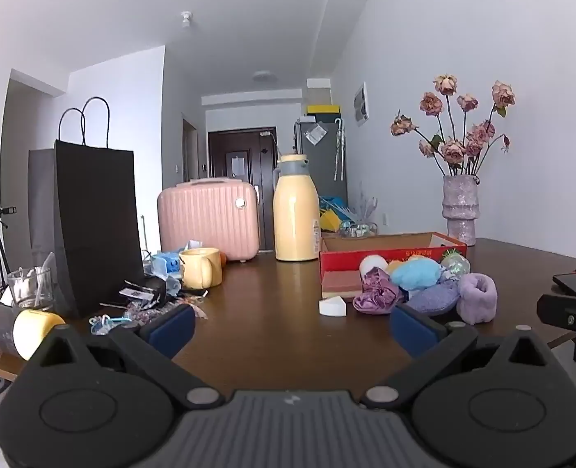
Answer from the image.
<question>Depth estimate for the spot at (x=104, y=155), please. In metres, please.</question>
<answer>0.55 m</answer>
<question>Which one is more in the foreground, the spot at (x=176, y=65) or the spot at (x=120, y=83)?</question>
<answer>the spot at (x=120, y=83)</answer>
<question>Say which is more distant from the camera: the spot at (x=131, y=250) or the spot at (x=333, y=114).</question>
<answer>the spot at (x=333, y=114)</answer>
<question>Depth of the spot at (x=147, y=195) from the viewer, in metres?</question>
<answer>2.91 m</answer>
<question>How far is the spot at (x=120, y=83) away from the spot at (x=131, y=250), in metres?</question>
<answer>3.11 m</answer>
